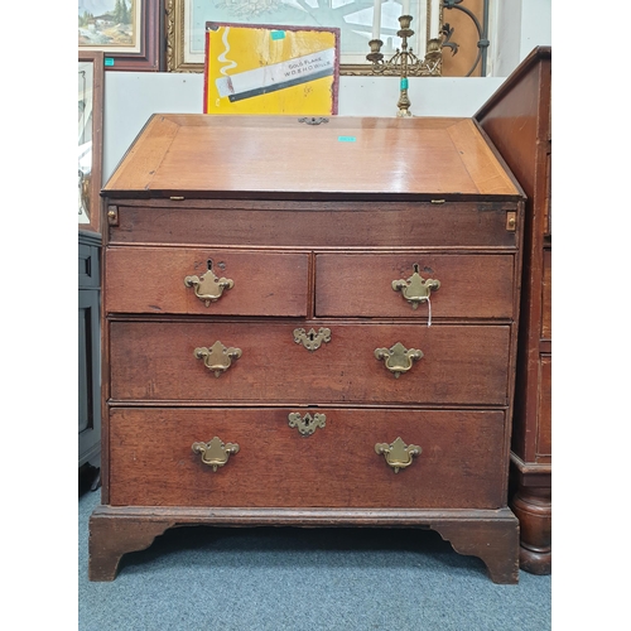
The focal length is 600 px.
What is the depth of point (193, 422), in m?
1.272
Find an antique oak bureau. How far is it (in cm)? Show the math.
Location: (309, 331)
Edge pixels: (112, 577), (430, 119)
Apparent span = √((430 − 112)² + (577 − 119)²) = 558 px
Real span ≈ 117.8 cm
Depth = focal length × real span ÷ apparent span = 600 × 117.8 ÷ 558 = 126.7 cm
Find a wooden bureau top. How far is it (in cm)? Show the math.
Location: (307, 159)
Edge pixels: (125, 159), (500, 163)
Apparent span = √((500 − 125)² + (163 − 159)²) = 375 px
Real span ≈ 86.3 cm
Depth = focal length × real span ÷ apparent span = 600 × 86.3 ÷ 375 = 138.1 cm
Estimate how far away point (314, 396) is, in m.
1.267
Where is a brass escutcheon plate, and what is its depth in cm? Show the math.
Location: (398, 453)
Edge pixels: (375, 451), (419, 454)
Apparent span = √((419 − 375)² + (454 − 451)²) = 44 px
Real span ≈ 9.4 cm
Depth = focal length × real span ÷ apparent span = 600 × 9.4 ÷ 44 = 128.2 cm
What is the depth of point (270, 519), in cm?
126.9
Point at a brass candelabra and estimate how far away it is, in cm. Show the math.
Location: (405, 62)
Edge pixels: (401, 115), (409, 15)
Apparent span = √((409 − 401)² + (115 − 15)²) = 100 px
Real span ≈ 29.5 cm
Depth = focal length × real span ÷ apparent span = 600 × 29.5 ÷ 100 = 177.0 cm
